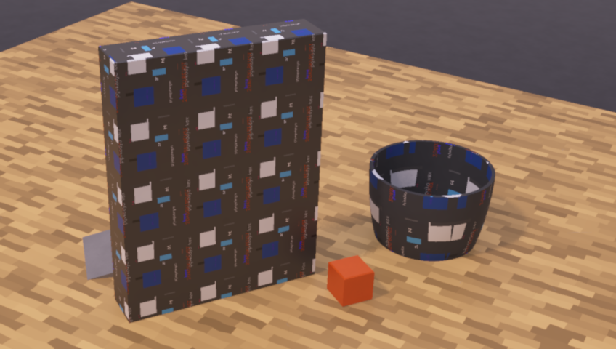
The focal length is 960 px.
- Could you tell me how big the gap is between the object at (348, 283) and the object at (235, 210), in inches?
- roughly 1 inch
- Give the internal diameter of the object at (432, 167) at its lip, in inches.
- roughly 4 inches
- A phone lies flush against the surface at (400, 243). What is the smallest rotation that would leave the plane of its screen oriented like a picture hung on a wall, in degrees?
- roughly 12°
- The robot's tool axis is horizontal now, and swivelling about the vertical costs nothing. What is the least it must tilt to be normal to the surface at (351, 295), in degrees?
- roughly 0°
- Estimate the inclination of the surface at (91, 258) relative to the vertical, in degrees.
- roughly 78°
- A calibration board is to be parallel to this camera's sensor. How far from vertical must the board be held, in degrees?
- roughly 28°
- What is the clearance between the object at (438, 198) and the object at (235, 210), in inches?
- roughly 3 inches
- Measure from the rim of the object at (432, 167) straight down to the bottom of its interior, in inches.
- roughly 3 inches
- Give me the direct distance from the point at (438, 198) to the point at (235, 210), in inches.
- roughly 7 inches
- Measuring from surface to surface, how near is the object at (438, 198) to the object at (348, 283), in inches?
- roughly 2 inches
